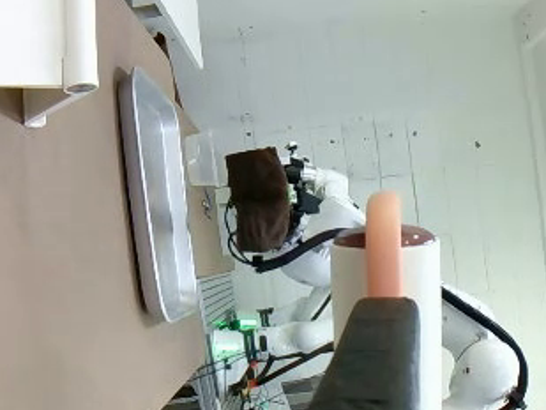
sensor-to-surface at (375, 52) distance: 4.0 m
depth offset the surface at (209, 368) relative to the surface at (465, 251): -1.8 m
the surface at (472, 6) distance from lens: 3.7 m
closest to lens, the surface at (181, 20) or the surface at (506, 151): the surface at (181, 20)
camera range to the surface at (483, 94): 3.9 m
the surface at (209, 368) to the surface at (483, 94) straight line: 2.7 m
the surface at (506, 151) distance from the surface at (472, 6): 0.9 m
